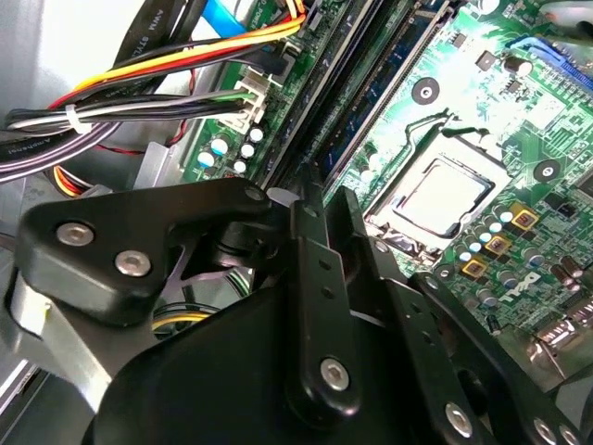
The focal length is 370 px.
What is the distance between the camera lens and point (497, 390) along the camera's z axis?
0.288ft

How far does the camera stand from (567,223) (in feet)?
0.636

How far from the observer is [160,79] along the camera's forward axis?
12.1 cm

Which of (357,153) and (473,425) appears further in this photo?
(357,153)

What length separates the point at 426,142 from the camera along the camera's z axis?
17.1 centimetres

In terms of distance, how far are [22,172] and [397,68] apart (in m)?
0.137

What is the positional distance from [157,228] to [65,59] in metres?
0.149

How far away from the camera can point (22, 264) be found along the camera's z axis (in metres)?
0.066

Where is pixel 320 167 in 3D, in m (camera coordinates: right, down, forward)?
(0.012, -0.025, 0.174)

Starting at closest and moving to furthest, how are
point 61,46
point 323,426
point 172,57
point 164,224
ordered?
point 323,426
point 164,224
point 172,57
point 61,46

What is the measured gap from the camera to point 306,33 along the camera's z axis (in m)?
0.150

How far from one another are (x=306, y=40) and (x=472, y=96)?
0.253ft

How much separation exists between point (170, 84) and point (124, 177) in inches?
2.39

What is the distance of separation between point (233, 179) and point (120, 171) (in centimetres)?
12.2

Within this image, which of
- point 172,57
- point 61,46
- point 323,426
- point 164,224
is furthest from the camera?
point 61,46

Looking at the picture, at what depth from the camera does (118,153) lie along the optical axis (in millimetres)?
198

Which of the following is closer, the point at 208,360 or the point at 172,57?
the point at 208,360

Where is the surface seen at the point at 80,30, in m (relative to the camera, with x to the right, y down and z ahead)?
(-0.100, -0.089, 0.169)

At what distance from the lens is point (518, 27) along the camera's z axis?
0.146 m

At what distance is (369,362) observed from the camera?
3.10 inches

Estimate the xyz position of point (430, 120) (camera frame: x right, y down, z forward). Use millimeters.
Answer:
(61, -46, 166)

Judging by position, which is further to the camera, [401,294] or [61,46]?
[61,46]

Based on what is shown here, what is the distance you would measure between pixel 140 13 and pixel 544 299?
25.4cm
